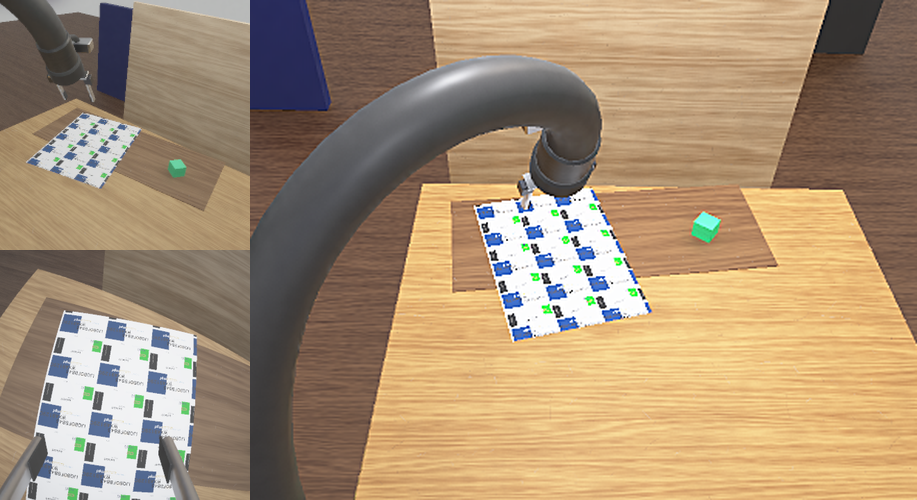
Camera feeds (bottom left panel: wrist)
Query: Camera-to-point at (180,264) range in cm?
Result: The picture puts the point at (180,264) at a depth of 56.2 centimetres.
Query: Camera-to-point at (6,287) range in cm?
Result: The picture puts the point at (6,287) at a depth of 117.2 centimetres.
Query: Camera-to-point at (52,344) range in cm?
Result: The picture puts the point at (52,344) at a depth of 27.7 centimetres.
Query: Camera-to-point at (62,435) range in cm?
Result: The picture puts the point at (62,435) at a depth of 24.7 centimetres.
Query: Camera-to-point at (239,316) range in cm?
Result: The picture puts the point at (239,316) at a depth of 64.2 centimetres.
Query: Camera-to-point at (70,318) range in cm?
Result: The picture puts the point at (70,318) at a depth of 29.2 centimetres.
Query: how far away is the point at (199,394) from the camera in this shot
Use cm.
Result: The depth of the point at (199,394) is 28.7 centimetres.
